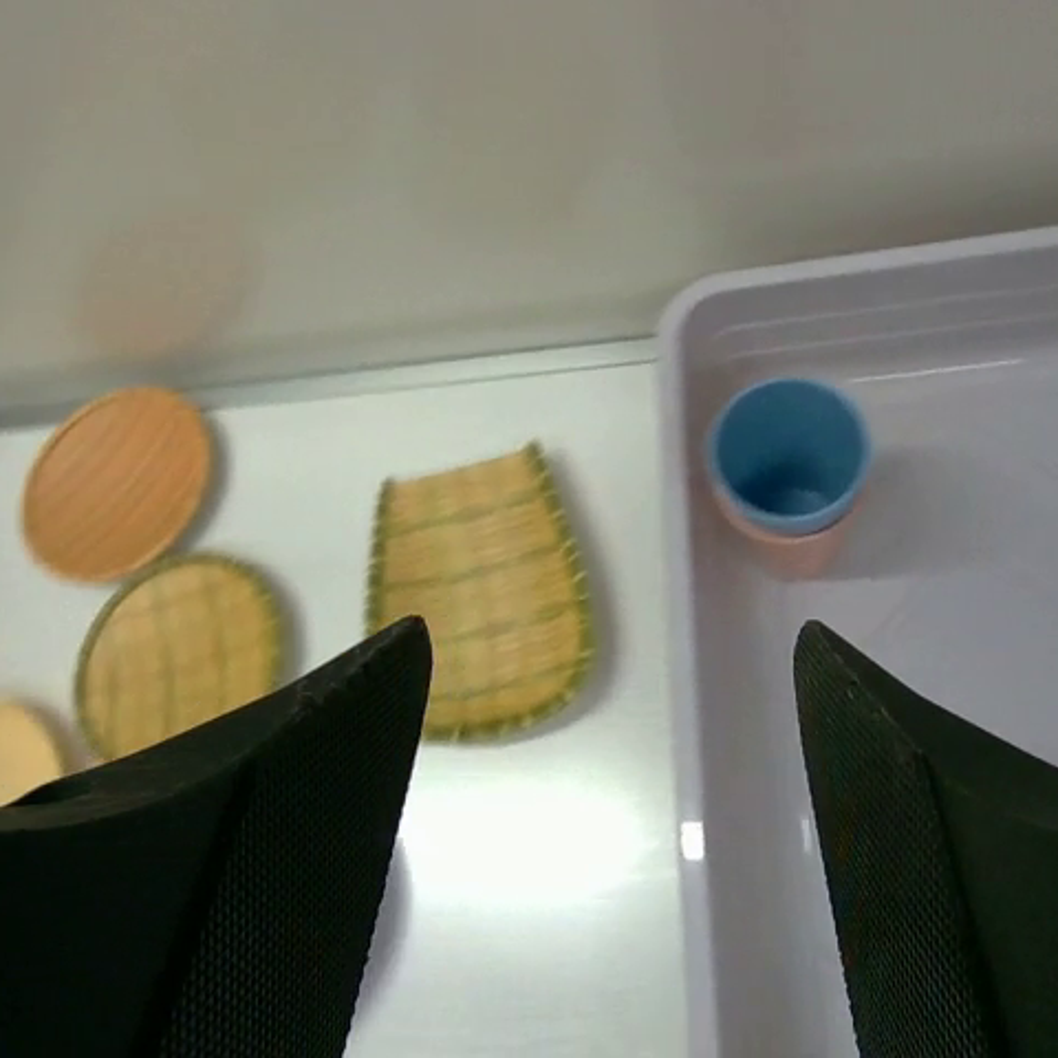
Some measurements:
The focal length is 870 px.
I'm about to grab the round woven plate at (117, 483). How wide is it?
Answer: roughly 179 mm
which one closer to camera, the blue cup or the round woven plate at (117, 483)?
Answer: the blue cup
